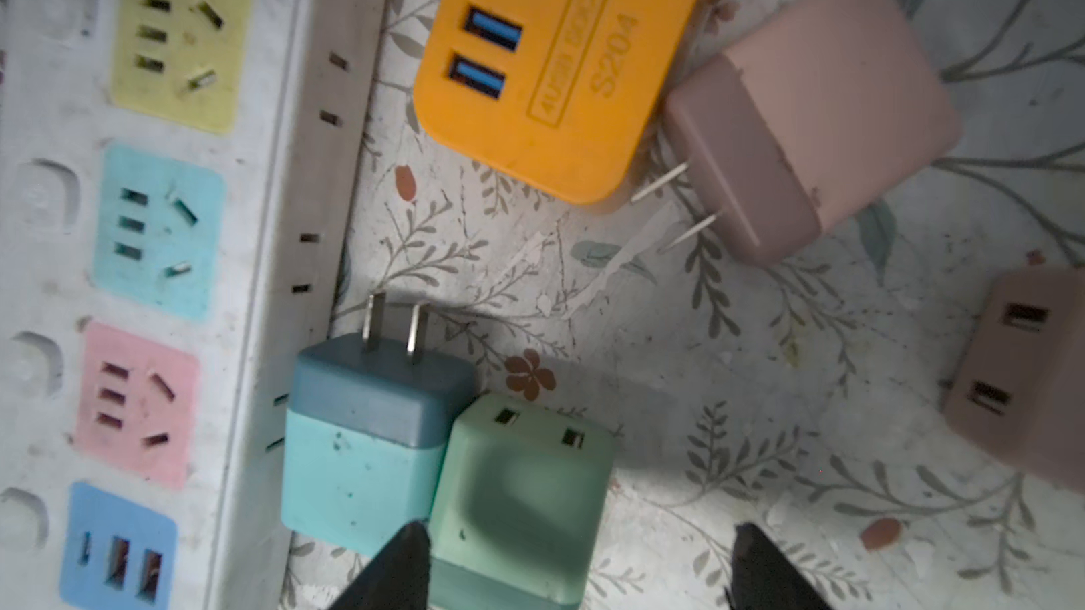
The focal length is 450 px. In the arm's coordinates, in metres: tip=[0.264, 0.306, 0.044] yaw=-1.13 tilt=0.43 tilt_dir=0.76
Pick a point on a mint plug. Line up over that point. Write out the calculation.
Mint plug: at (524, 497)
Going straight down, the gripper lands at: (592, 524)
Error right in the picture ≈ -0.017 m
Error up in the picture ≈ 0.005 m
Picture right, in the arm's axes = (cos(yaw), sin(yaw)) = (cos(-1.13), sin(-1.13)) = (0.427, -0.904)
Picture up, in the arm's axes = (-sin(yaw), cos(yaw)) = (0.904, 0.427)
Move = error right × picture right + error up × picture up = -0.017 × (0.427, -0.904) + 0.005 × (0.904, 0.427) = (-0.003, 0.018) m
Goal = tip + move = (0.264, 0.306) + (-0.003, 0.018) = (0.261, 0.324) m
Length of the move = √((-0.003)² + 0.018²) = 0.018 m
Lined up before moving (within 0.02 m)? 0.018 < 0.02, so yes
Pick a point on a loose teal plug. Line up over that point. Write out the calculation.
Loose teal plug: at (362, 435)
Going straight down, the gripper lands at: (592, 524)
Error right in the picture ≈ -0.056 m
Error up in the picture ≈ 0.018 m
Picture right, in the arm's axes = (cos(yaw), sin(yaw)) = (cos(-1.13), sin(-1.13)) = (0.427, -0.904)
Picture up, in the arm's axes = (-sin(yaw), cos(yaw)) = (0.904, 0.427)
Move = error right × picture right + error up × picture up = -0.056 × (0.427, -0.904) + 0.018 × (0.904, 0.427) = (-0.008, 0.058) m
Goal = tip + move = (0.264, 0.306) + (-0.008, 0.058) = (0.256, 0.364) m
Length of the move = √((-0.008)² + 0.058²) = 0.059 m
Lined up before moving (within 0.02 m)? 0.059 ≥ 0.02, so no
